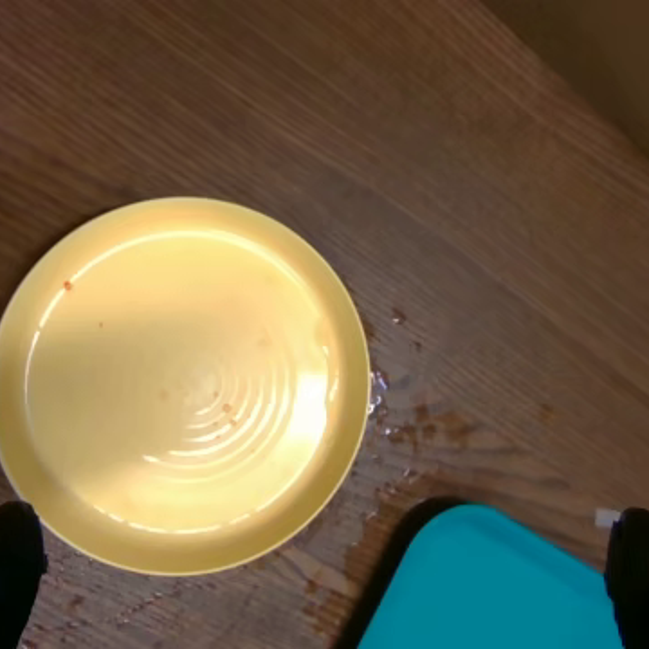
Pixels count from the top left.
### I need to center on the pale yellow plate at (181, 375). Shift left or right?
left

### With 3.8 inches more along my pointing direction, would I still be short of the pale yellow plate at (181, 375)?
yep

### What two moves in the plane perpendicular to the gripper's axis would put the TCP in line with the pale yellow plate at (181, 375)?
left by 3.0 inches, down by 3.4 inches

